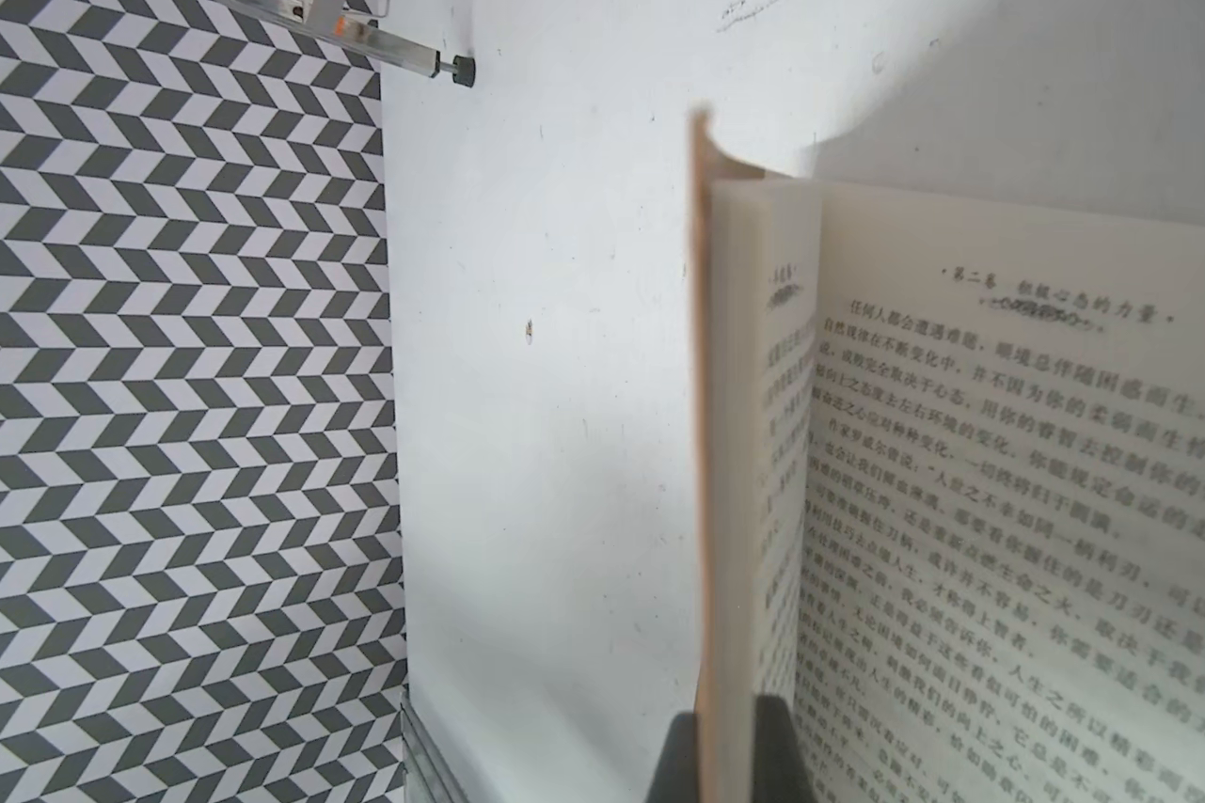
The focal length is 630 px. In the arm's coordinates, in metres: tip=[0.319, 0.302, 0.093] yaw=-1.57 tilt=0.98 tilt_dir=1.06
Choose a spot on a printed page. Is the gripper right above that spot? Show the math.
Printed page: pixel (1098, 512)
Going straight down, the gripper lands at: (943, 586)
Error right in the image ≈ 0.031 m
Error up in the image ≈ 0.023 m
Image right, in the arm's axes = (cos(yaw), sin(yaw)) = (cos(-1.57), sin(-1.57)) = (0.001, -1.000)
Image up, in the arm's axes = (-sin(yaw), cos(yaw)) = (1.000, 0.001)
Move = error right × image right + error up × image up = 0.031 × (0.001, -1.000) + 0.023 × (1.000, 0.001) = (0.023, -0.031) m
Goal = tip + move = (0.319, 0.302) + (0.023, -0.031) = (0.342, 0.271) m
Distance to move = √(0.023² + (-0.031)²) = 0.039 m
Lined up (within 0.02 m)? 0.039 ≥ 0.02, so no
